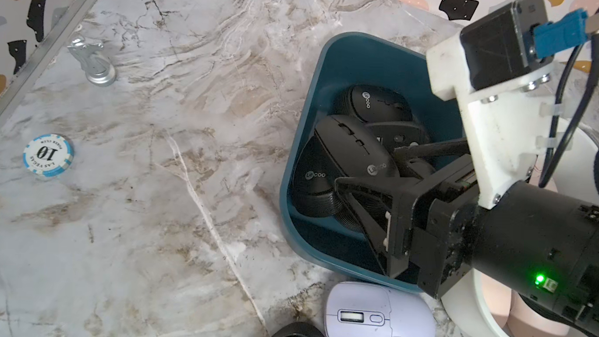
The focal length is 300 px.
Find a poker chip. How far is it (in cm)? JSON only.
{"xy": [47, 154], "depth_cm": 28.2}
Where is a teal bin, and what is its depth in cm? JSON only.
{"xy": [360, 58], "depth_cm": 33.9}
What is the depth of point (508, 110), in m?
0.16
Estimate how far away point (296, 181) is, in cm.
28.9
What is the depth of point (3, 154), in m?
0.28
